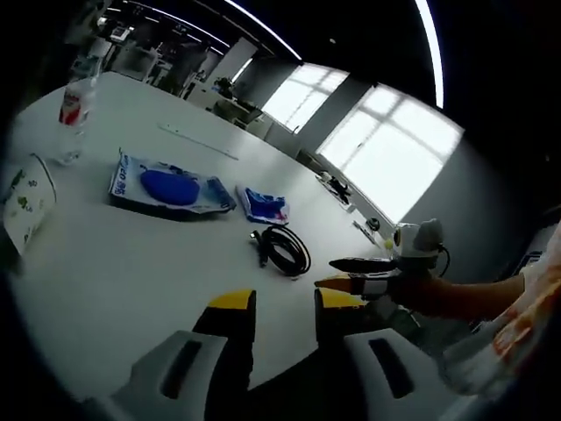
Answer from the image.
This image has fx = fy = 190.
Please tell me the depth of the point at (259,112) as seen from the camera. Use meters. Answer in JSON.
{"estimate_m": 2.97}
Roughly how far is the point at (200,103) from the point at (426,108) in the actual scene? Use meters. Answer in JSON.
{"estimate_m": 3.68}
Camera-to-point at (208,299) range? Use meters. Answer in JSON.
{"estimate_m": 0.18}
